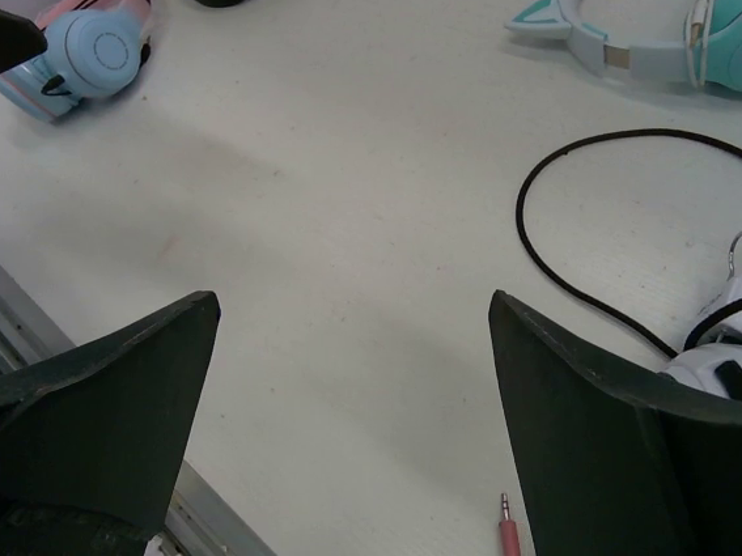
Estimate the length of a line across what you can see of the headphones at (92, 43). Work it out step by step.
Physical size ≈ 16.4 cm
Edges: (9, 99), (150, 5)
Size in the image = √((150 − 9)² + (99 − 5)²) = 169 px
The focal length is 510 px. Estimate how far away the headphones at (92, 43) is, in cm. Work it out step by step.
Depth = focal length × physical size / size in the image = 510 × 16.4 / 169 = 49.5 cm
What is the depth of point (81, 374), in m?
0.085
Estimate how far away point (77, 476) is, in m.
0.081
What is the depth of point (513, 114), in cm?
38.0
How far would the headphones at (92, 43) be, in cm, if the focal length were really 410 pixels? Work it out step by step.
Depth = focal length × physical size / size in the image = 410 × 16.4 / 169 = 39.8 cm
